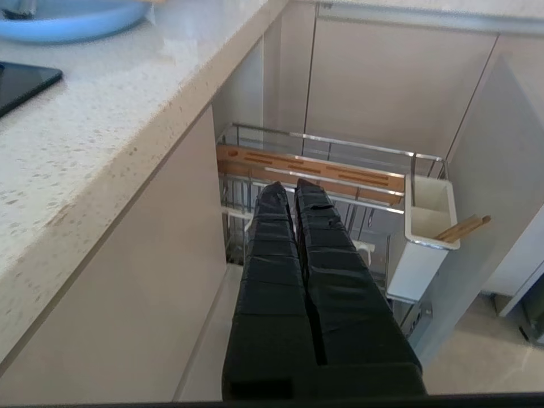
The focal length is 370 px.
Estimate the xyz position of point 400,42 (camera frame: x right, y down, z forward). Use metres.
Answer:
(0.230, -0.290, 0.670)

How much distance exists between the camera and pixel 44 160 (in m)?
0.221

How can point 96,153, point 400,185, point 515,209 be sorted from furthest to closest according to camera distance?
point 400,185 → point 515,209 → point 96,153

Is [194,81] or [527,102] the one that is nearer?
[194,81]

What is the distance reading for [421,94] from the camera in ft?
2.366

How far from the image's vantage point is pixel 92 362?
0.922ft

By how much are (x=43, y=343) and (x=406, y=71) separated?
2.318 ft

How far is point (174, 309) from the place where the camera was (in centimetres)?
44.2

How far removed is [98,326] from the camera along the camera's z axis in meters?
0.282

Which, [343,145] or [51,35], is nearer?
[51,35]

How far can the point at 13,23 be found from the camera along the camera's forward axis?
336mm

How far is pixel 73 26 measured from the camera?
351 millimetres

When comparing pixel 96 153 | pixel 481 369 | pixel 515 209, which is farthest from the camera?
pixel 481 369

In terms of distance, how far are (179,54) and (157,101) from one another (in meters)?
0.091

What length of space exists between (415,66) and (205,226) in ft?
1.622

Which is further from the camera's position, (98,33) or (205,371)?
(205,371)

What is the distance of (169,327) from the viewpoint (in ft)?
1.421

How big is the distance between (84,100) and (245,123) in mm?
517

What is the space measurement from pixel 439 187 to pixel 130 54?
53.5 cm

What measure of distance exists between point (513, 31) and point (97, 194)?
0.702 meters

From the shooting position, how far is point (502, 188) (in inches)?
19.21

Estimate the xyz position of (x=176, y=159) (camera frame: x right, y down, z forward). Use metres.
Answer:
(-0.098, -0.045, 0.369)

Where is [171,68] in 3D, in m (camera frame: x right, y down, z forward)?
(-0.090, -0.120, 0.322)
